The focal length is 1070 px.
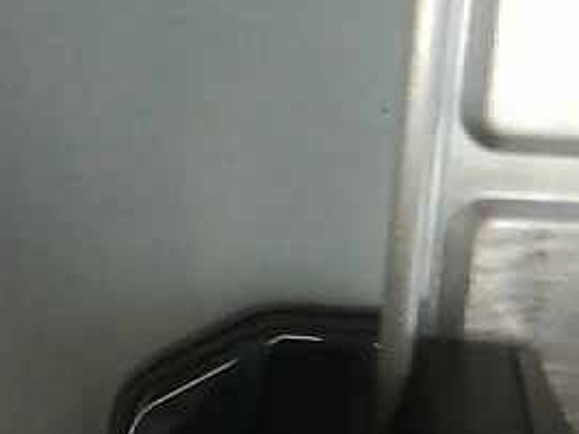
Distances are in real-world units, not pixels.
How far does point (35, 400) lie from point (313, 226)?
28.9 centimetres

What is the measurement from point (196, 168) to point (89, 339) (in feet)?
0.58

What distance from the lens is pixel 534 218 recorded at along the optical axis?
0.427ft

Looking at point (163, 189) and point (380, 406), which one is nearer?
point (380, 406)

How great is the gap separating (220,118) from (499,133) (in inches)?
32.09

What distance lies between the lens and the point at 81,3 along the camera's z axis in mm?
921

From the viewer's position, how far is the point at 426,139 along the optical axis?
0.12 m

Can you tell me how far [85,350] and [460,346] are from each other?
0.89 m

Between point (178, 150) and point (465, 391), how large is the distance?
0.85 m

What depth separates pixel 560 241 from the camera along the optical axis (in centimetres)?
13.1

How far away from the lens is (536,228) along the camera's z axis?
0.13 m

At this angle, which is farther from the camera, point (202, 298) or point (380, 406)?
point (202, 298)

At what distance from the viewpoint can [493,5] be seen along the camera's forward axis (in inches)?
4.64

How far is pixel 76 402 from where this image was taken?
98.0 centimetres

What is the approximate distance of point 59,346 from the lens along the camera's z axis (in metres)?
0.97

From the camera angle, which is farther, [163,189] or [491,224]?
[163,189]

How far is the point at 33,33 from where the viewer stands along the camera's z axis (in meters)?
0.93

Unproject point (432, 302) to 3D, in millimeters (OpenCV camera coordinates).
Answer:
(17, 10, 127)

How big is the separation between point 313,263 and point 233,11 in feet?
0.75

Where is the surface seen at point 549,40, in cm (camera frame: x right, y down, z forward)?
(3.0, -2.0, 12.2)

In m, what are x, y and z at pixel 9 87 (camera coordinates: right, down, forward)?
(-0.235, -0.110, 0.936)
